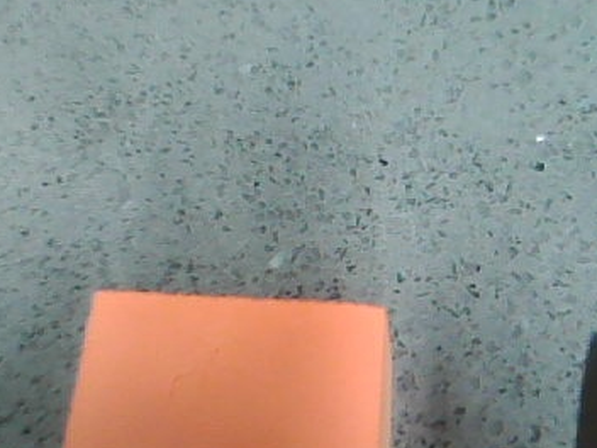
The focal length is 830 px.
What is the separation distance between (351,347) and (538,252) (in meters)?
0.08

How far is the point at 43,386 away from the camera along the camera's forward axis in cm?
22.5

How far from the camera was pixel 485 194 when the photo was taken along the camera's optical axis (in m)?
0.23

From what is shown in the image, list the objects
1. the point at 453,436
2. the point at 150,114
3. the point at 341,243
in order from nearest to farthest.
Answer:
the point at 453,436 < the point at 341,243 < the point at 150,114

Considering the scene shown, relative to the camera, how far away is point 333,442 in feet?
0.49

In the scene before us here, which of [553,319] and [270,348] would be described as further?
[553,319]

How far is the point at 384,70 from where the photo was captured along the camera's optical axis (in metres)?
0.25

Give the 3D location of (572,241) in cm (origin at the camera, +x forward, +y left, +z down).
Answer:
(22.0, -7.1, 0.5)

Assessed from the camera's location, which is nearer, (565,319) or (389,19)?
(565,319)

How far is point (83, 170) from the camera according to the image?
24.8 centimetres

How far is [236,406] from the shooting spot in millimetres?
155

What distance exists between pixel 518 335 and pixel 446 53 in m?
0.09

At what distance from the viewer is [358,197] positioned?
23.3cm

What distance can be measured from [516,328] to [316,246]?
0.184 ft

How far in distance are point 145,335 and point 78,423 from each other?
2.0 centimetres

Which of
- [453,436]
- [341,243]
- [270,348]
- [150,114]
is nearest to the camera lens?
[270,348]

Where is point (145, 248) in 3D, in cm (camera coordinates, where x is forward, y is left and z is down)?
(23.6, 4.4, 0.7)

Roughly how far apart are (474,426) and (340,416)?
0.07m

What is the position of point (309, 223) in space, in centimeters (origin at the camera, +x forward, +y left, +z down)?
(23.2, -0.3, 0.0)

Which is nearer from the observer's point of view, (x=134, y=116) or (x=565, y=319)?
(x=565, y=319)

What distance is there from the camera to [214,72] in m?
0.25

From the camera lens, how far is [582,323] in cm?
21.2

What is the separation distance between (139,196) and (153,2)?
6.8 cm
